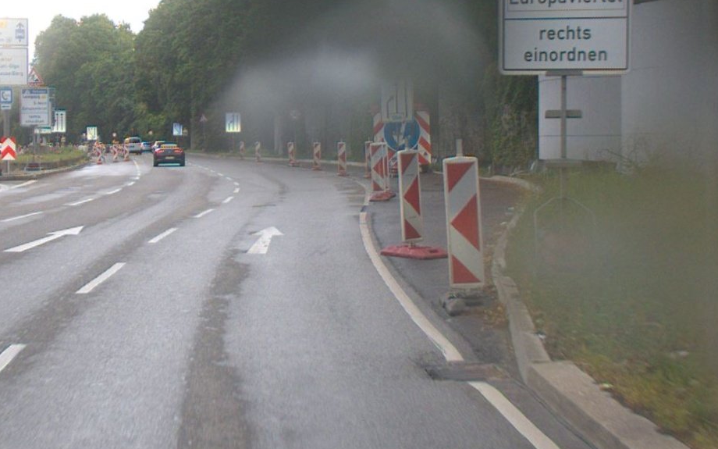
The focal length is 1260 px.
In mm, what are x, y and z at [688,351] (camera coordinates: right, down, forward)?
(1919, 701, 7685)

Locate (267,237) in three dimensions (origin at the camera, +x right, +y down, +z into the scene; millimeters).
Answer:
(-1320, 184, 18101)

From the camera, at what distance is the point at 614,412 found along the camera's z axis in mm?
6570

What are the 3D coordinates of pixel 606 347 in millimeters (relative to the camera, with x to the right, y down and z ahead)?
(1465, 694, 7789)

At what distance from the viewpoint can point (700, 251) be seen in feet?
40.9

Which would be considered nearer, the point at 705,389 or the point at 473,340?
the point at 705,389

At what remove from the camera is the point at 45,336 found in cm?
907

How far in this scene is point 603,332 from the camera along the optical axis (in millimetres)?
8276

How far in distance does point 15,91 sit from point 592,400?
45.5m

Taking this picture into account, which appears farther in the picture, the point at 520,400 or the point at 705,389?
the point at 520,400

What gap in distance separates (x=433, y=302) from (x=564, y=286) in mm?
1247

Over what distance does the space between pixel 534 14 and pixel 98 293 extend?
4.94 m

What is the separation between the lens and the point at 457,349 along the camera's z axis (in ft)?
29.2

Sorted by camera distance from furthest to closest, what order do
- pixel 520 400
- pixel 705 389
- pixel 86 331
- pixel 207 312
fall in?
1. pixel 207 312
2. pixel 86 331
3. pixel 520 400
4. pixel 705 389

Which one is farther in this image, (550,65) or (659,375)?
(550,65)

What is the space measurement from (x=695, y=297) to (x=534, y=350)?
209 centimetres

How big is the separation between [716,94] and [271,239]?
592 inches

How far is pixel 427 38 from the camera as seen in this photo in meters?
54.1

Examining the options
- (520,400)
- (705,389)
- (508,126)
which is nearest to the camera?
(705,389)

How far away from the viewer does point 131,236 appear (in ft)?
60.0

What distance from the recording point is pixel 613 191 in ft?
70.3

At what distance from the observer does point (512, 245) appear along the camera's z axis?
48.5 feet

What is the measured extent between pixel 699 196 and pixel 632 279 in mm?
10458
